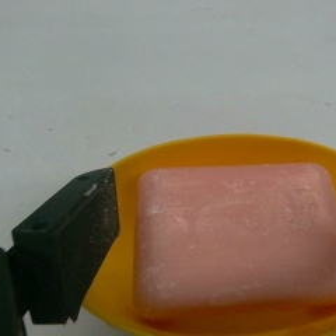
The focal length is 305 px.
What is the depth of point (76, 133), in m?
0.189
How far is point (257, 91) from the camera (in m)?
0.214
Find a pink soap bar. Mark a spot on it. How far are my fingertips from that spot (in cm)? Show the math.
Where the fingertips would meet: at (233, 188), depth ≈ 11.4 cm
Pink soap bar: at (240, 237), depth ≈ 10.5 cm
Ahead = object depth - fingertip depth = 10.5 - 11.4 = -0.9 cm
Right of the fingertips ≈ 0.2 cm
Down from the fingertips ≈ 1.6 cm
Distance = √(ahead² + right² + down²) = √((-0.9)² + 0.2² + 1.6²) = 1.8 cm
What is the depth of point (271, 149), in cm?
13.3
